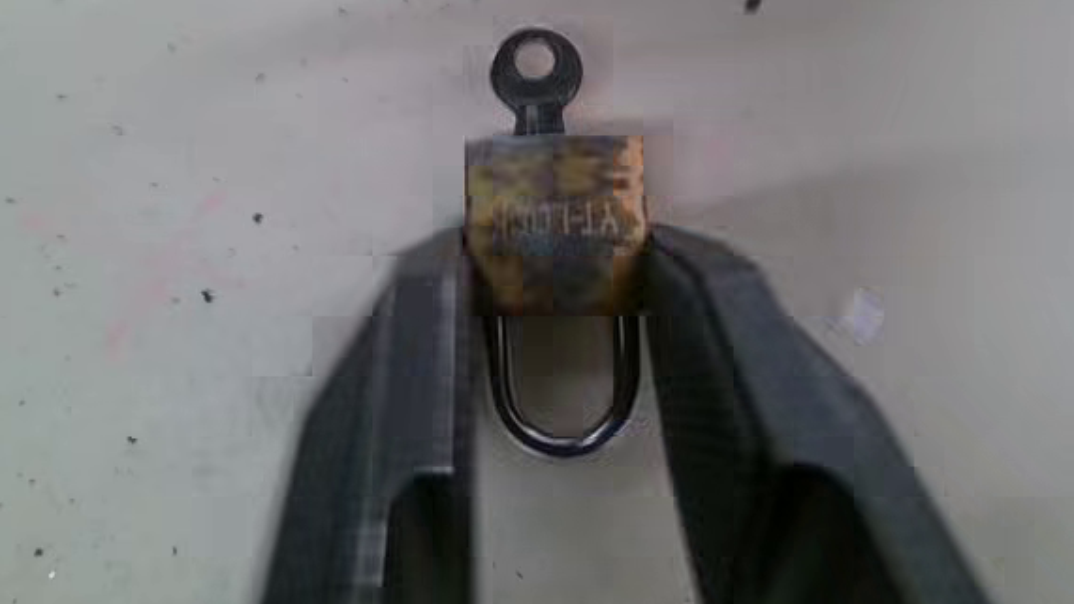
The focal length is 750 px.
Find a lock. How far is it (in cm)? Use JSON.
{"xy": [557, 206], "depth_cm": 9.4}
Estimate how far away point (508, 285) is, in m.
0.094
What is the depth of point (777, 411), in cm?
6.3
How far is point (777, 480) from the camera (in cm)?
6.0
